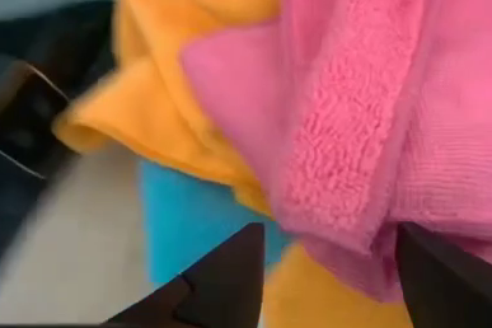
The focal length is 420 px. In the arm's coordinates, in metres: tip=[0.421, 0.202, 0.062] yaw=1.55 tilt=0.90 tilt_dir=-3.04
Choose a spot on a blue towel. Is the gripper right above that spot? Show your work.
Blue towel: at (195, 215)
Going straight down, the gripper lands at: (337, 241)
Gap right in the image: about -0.063 m
Gap up in the image: about 0.033 m
Image right, in the arm's axes = (cos(yaw), sin(yaw)) = (cos(1.55), sin(1.55)) = (0.021, 1.000)
Image up, in the arm's axes = (-sin(yaw), cos(yaw)) = (-1.000, 0.021)
Move = gap right * image right + gap up * image up = -0.063 * (0.021, 1.000) + 0.033 * (-1.000, 0.021) = (-0.034, -0.062) m
Goal = tip + move = (0.421, 0.202) + (-0.034, -0.062) = (0.387, 0.140) m
Distance to move = sqrt((-0.034)^2 + (-0.062)^2) = 0.071 m
Lined up (within 0.02 m)? 0.071 >= 0.02, so no
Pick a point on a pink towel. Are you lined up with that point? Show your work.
Pink towel: at (387, 148)
Going straight down, the gripper lands at: (337, 241)
Gap right in the image: about 0.015 m
Gap up in the image: about 0.024 m
Image right, in the arm's axes = (cos(yaw), sin(yaw)) = (cos(1.55), sin(1.55)) = (0.021, 1.000)
Image up, in the arm's axes = (-sin(yaw), cos(yaw)) = (-1.000, 0.021)
Move = gap right * image right + gap up * image up = 0.015 * (0.021, 1.000) + 0.024 * (-1.000, 0.021) = (-0.024, 0.016) m
Goal = tip + move = (0.421, 0.202) + (-0.024, 0.016) = (0.397, 0.218) m
Distance to move = sqrt((-0.024)^2 + 0.016^2) = 0.029 m
Lined up (within 0.02 m)? 0.029 >= 0.02, so no
